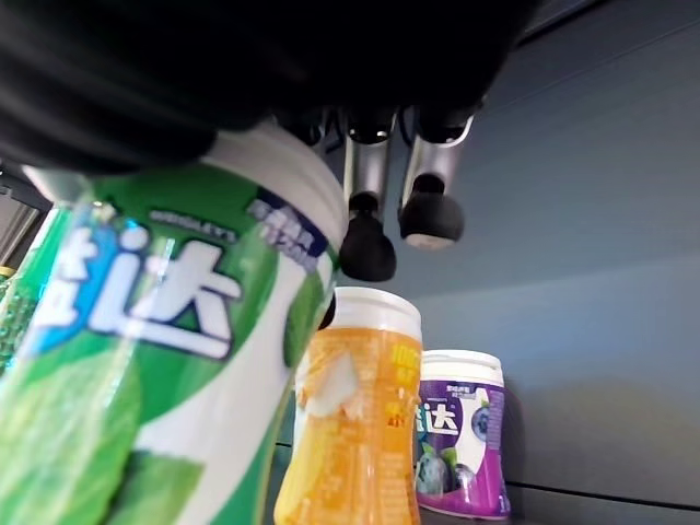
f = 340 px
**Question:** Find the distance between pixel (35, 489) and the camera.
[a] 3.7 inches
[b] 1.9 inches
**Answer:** [b] 1.9 inches

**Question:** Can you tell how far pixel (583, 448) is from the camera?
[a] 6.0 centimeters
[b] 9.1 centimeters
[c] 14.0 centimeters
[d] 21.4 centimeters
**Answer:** [d] 21.4 centimeters

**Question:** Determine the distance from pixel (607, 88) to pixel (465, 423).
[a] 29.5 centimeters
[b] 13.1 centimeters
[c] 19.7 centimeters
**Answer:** [a] 29.5 centimeters

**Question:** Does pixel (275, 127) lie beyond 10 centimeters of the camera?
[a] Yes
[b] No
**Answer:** [b] No

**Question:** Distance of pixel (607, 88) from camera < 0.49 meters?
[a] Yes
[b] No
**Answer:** [a] Yes

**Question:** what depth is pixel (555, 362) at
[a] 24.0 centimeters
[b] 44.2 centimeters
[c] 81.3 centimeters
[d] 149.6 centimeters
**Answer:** [a] 24.0 centimeters

